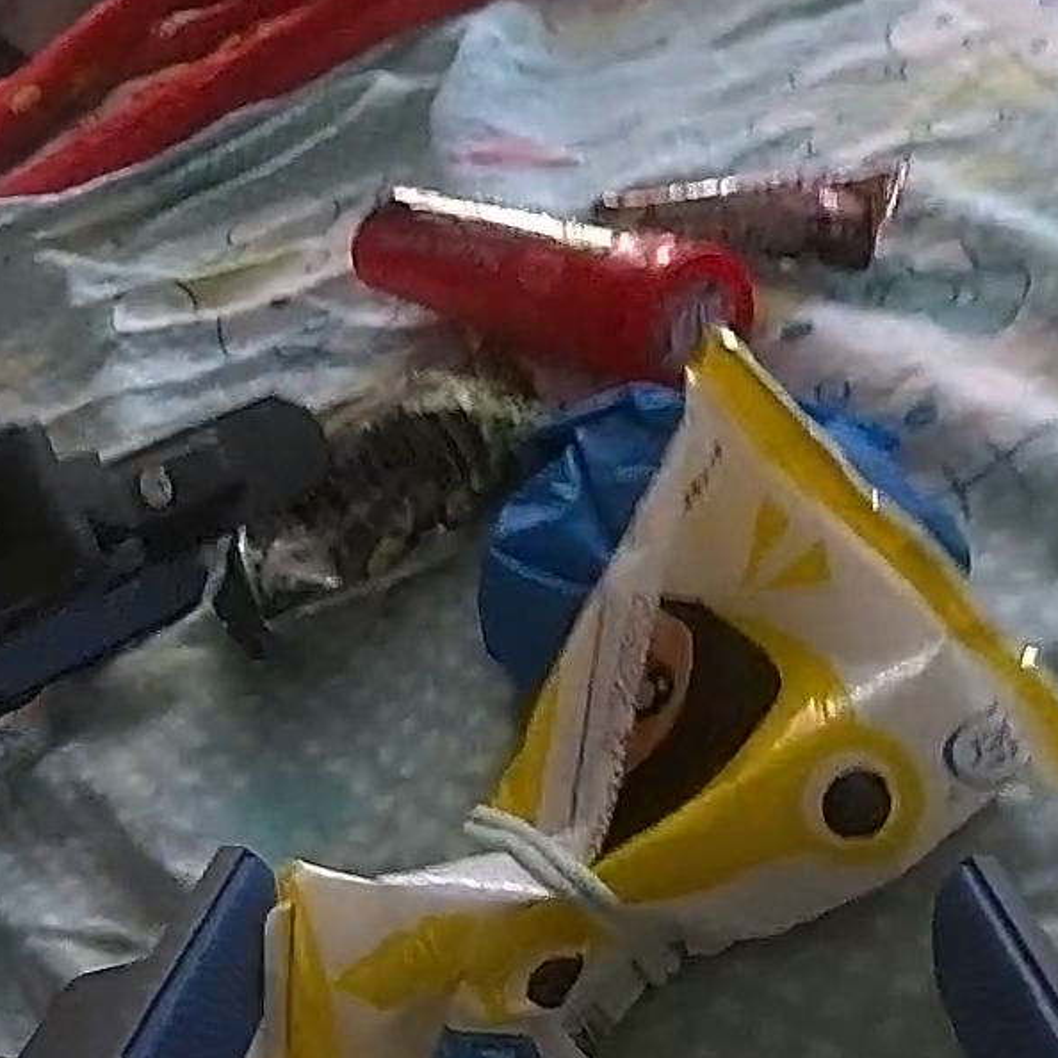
Hey, how wide's the red bottle? Measure in mm.

About 29 mm.

What's the z-distance of the brown wrapper at column 770, row 216 from the camera? Measure in mm.

About 230 mm.

camera to the red bottle distance pls
Measure in mm.

About 201 mm.

In three-dimensional space, how far apart are the red bottle at column 620, row 305 and the brown wrapper at column 770, row 216? Measure in mm.

It comes to 52 mm.

